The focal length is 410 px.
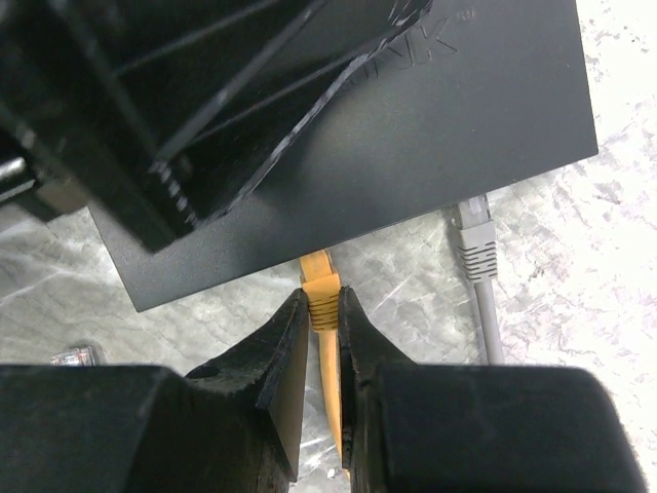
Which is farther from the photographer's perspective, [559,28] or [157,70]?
[559,28]

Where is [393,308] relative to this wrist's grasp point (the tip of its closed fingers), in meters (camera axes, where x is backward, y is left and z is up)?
(-0.013, -0.028, -0.007)

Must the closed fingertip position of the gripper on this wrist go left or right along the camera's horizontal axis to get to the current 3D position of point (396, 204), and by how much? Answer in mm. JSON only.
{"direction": "right", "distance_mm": 24}

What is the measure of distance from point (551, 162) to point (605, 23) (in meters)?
0.067

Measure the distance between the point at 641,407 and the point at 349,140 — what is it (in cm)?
18.9

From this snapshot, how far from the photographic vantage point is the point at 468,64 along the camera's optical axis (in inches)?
4.79

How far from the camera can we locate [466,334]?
0.553 ft

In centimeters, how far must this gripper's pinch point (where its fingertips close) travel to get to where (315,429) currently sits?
6.2

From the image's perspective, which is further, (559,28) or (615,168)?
(615,168)

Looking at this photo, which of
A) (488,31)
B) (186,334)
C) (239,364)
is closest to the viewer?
(239,364)

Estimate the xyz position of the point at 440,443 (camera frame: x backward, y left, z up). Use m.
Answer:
(-0.031, -0.008, -0.015)

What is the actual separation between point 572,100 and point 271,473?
136 millimetres

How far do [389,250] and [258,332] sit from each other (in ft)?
0.241

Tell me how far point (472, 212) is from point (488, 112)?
0.036 meters

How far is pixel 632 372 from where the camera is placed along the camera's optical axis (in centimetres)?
18.4

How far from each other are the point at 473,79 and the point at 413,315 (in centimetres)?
9.0

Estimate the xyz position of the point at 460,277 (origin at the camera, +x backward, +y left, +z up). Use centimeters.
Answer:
(-16.3, -5.0, -1.4)

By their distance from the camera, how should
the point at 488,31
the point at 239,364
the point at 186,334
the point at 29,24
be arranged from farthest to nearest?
1. the point at 186,334
2. the point at 488,31
3. the point at 239,364
4. the point at 29,24

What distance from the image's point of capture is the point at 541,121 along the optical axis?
12.8cm

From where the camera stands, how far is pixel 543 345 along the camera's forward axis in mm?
175

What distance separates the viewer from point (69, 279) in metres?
0.143

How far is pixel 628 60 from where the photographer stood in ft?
0.509

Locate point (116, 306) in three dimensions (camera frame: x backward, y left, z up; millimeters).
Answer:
(-147, 80, -23)

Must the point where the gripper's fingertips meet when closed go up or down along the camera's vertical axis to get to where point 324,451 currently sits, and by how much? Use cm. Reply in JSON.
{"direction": "down", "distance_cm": 6.9}

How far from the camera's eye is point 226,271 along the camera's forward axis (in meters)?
0.131

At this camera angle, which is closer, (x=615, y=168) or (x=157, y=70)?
(x=157, y=70)

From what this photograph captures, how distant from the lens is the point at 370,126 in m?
0.122
